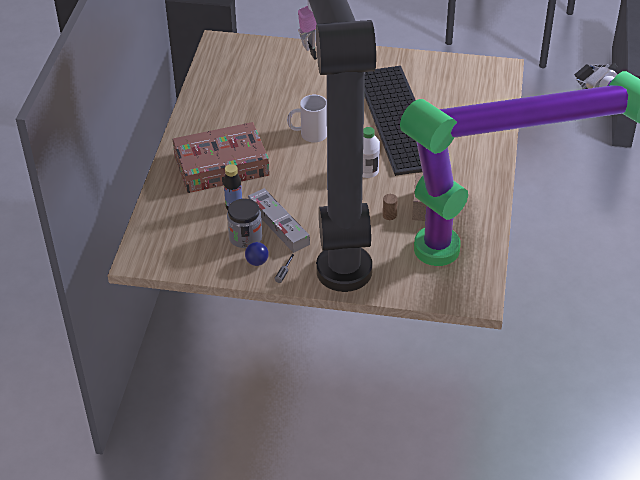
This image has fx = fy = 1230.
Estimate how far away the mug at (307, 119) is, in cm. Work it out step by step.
Physical size ≈ 11.6 cm
Edges: (307, 96), (307, 140)
Apparent size = 140 − 96 = 44 px
Distance from the camera = focal length × physical size / apparent size = 1230 × 11.6 / 44 = 324.3 cm
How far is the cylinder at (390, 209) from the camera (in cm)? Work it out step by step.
Physical size ≈ 6.3 cm
Edges: (390, 194), (390, 219)
Apparent size = 219 − 194 = 25 px
Distance from the camera = focal length × physical size / apparent size = 1230 × 6.3 / 25 = 310.0 cm
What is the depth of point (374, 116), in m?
3.31
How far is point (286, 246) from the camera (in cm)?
299.0
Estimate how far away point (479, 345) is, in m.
3.73
